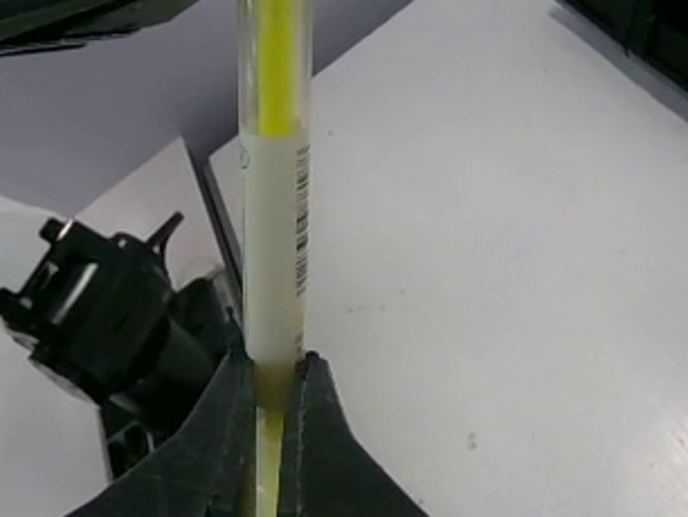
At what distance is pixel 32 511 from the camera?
593 mm

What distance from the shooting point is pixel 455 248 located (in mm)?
531

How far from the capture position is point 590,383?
42.8cm

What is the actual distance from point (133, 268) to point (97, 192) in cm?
33.8

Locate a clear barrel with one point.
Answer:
[275,135]

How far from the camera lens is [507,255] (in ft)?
1.664

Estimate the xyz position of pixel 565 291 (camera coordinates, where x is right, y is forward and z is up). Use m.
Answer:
(0.116, 0.470, -0.017)

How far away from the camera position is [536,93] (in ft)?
1.883

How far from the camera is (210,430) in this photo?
4.18 inches

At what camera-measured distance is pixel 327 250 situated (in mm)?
593

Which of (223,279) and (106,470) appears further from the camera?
(223,279)

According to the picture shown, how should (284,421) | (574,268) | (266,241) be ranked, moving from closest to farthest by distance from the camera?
1. (284,421)
2. (266,241)
3. (574,268)

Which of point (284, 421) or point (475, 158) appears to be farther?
point (475, 158)

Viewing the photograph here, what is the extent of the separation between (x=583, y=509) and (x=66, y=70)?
533 millimetres

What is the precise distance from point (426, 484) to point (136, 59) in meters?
0.450

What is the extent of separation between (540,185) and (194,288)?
25.2cm

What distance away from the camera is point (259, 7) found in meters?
0.116

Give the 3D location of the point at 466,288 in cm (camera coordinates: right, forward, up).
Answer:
(7.0, 50.8, -1.7)
